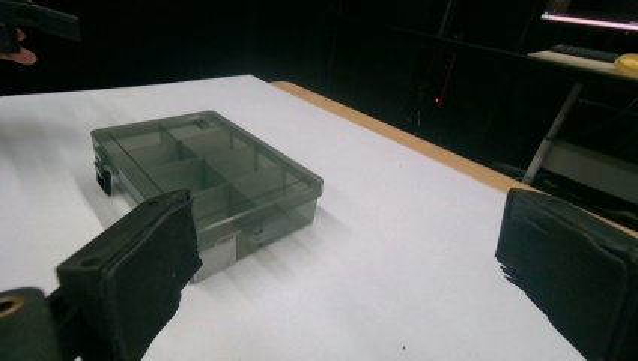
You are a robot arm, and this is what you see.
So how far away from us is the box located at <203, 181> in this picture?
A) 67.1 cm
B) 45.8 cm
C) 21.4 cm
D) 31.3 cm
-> D) 31.3 cm
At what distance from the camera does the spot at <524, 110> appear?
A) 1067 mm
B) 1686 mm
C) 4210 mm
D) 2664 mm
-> B) 1686 mm
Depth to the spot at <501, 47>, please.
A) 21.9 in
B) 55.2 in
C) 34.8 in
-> B) 55.2 in
